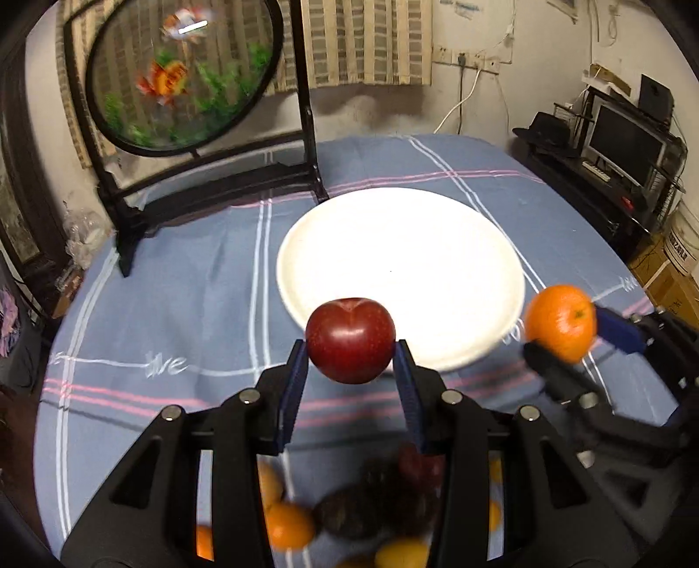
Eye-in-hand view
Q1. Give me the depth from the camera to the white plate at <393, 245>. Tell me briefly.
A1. About 31.3 cm.

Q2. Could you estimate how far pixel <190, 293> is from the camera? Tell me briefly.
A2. Around 27.8 cm.

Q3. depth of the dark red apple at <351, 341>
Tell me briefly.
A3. It's roughly 10.6 cm from the lens.

